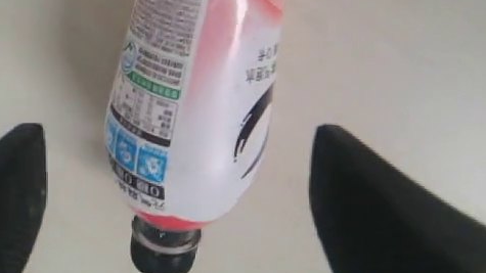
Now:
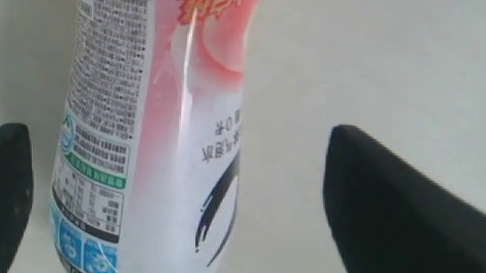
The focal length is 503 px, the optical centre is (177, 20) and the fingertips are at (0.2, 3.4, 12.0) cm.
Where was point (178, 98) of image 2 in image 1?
[230, 24]
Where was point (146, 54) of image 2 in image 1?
out of view
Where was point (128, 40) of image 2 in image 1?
out of view
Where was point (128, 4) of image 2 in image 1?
out of view
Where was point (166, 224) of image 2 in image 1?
[211, 132]
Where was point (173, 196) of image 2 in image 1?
[219, 109]
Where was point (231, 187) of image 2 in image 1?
[266, 112]
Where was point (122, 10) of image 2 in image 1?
out of view
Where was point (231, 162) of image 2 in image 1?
[268, 88]
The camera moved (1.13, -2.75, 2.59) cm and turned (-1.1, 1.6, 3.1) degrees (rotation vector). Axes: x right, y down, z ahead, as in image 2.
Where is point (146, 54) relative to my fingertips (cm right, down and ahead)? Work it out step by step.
In image 1: out of view, so can't triangulate
Estimated depth ≈ 13.7 cm
Right of the camera = (x - centre x) × depth / focal length = (146 - 177) × 13.7 / 503 = -0.8 cm
Down from the camera = (y - centre y) × depth / focal length = (54 - 20) × 13.7 / 503 = 0.9 cm
From the fingertips = (right, down, depth) - fingertips = (-0.8, 0.9, 13.7) - (0.2, 3.4, 12.0) = (-1.0, -2.5, 1.7) cm
Is that point where the fingertips would close? no
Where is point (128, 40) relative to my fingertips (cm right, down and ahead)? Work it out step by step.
In image 1: out of view, so can't triangulate
Estimated depth ≈ 13.7 cm
Right of the camera = (x - centre x) × depth / focal length = (128 - 177) × 13.7 / 503 = -1.3 cm
Down from the camera = (y - centre y) × depth / focal length = (40 - 20) × 13.7 / 503 = 0.5 cm
From the fingertips = (right, down, depth) - fingertips = (-1.3, 0.5, 13.7) - (0.2, 3.4, 12.0) = (-1.5, -2.9, 1.7) cm
Is that point where the fingertips would close? no
